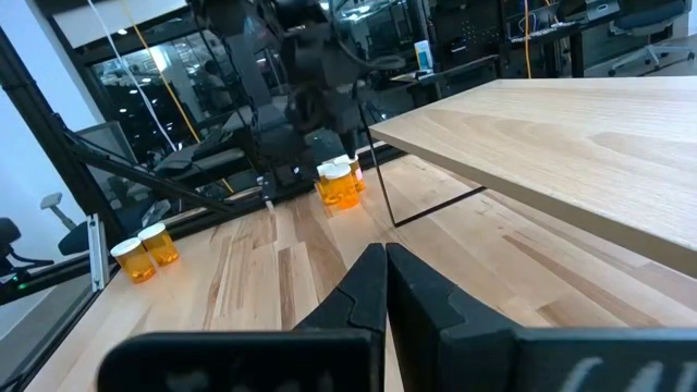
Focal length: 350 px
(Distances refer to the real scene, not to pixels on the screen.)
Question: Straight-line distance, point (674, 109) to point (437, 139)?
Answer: 156 mm

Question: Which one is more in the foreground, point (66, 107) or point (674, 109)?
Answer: point (674, 109)

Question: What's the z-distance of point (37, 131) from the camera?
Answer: 605 mm

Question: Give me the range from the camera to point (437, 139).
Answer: 308 mm

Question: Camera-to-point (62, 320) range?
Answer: 528 mm

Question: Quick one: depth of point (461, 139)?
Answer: 289 mm

